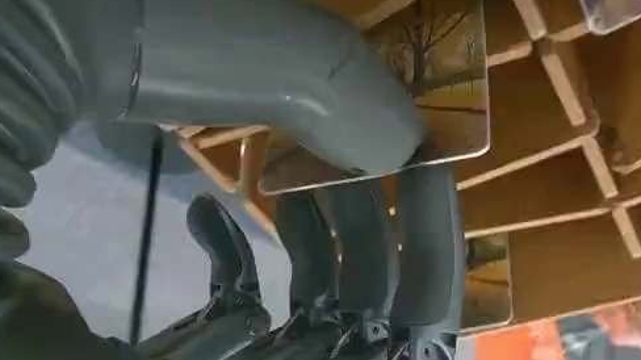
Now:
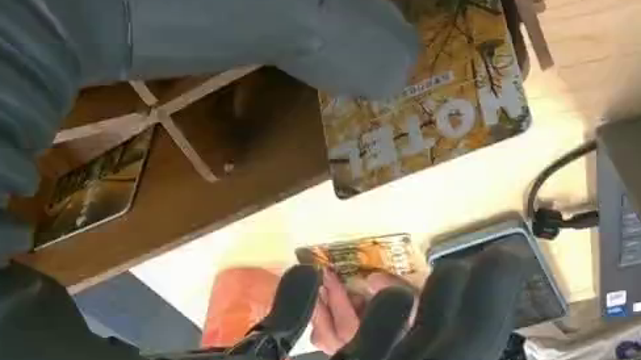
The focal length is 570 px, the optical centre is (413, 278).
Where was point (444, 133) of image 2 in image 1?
out of view
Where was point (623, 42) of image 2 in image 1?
out of view
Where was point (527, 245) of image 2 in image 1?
out of view
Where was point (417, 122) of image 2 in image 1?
out of view
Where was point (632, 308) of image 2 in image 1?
out of view
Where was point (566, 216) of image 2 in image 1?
out of view
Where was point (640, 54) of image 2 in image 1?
out of view
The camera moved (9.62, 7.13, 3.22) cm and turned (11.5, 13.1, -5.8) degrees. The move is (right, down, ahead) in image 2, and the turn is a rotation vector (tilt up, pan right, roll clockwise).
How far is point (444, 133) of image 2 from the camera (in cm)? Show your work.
Same point in image 1: out of view, so can't triangulate
Estimated depth ≈ 14.1 cm
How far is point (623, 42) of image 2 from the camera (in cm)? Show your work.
Same point in image 1: out of view, so can't triangulate
Estimated depth ≈ 29.4 cm
